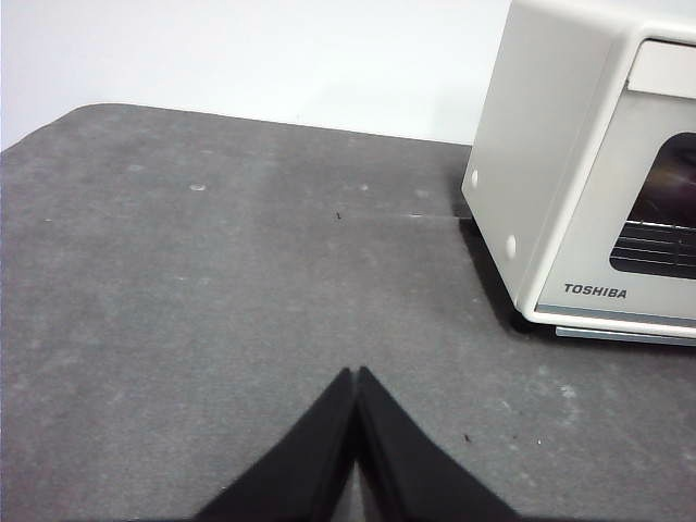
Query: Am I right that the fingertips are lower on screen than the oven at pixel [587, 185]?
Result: Yes.
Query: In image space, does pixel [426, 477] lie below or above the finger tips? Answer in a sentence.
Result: In the picture, pixel [426, 477] is below the finger tips.
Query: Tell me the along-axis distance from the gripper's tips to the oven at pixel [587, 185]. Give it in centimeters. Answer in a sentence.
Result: In the gripper's forward direction, the gap from the tips to the oven at pixel [587, 185] measures 16.9 cm.
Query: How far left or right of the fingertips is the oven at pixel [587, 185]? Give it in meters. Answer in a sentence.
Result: The left/right displacement of the oven at pixel [587, 185] relative to the tool tip is 0.128 m right.
